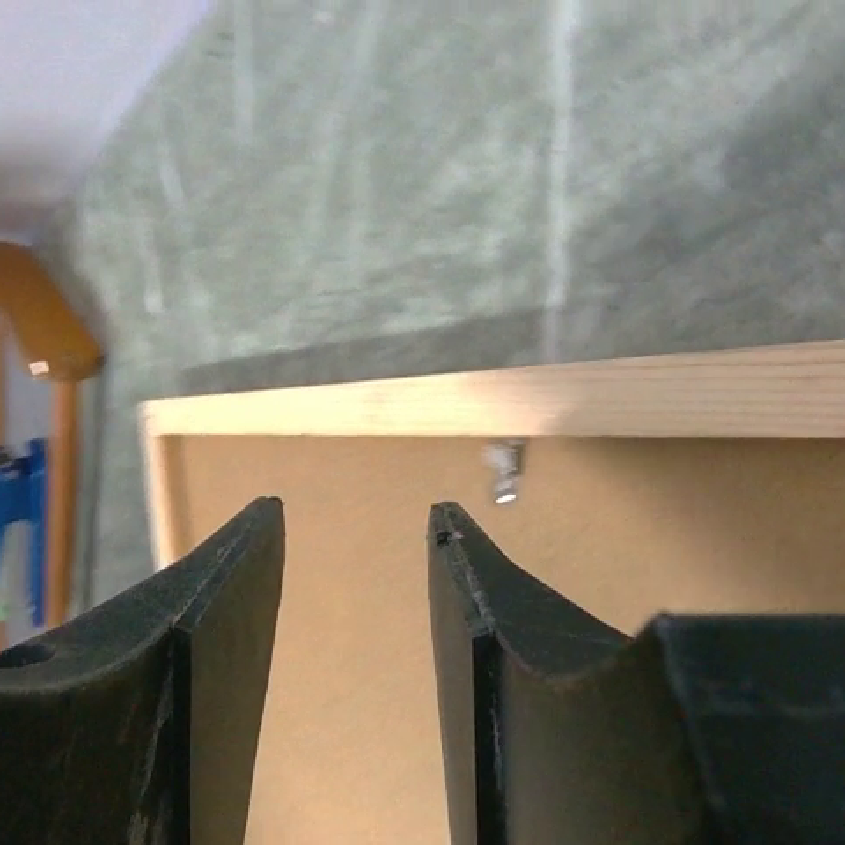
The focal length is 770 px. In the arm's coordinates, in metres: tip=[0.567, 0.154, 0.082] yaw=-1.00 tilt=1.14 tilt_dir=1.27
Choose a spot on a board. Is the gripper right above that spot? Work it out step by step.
Board: at (770, 529)
Going straight down, the gripper lands at: (525, 487)
Error right in the picture ≈ 0.056 m
Error up in the picture ≈ 0.001 m
Picture right, in the arm's axes = (cos(yaw), sin(yaw)) = (cos(-1.00), sin(-1.00)) = (0.540, -0.841)
Picture up, in the arm's axes = (-sin(yaw), cos(yaw)) = (0.841, 0.540)
Move = error right · picture right + error up · picture up = 0.056 · (0.540, -0.841) + 0.001 · (0.841, 0.540) = (0.031, -0.047) m
New position = tip + move = (0.567, 0.154) + (0.031, -0.047) = (0.598, 0.107) m
Length of the move = √(0.031² + (-0.047)²) = 0.056 m
Lined up (within 0.02 m)? 0.056 ≥ 0.02, so no
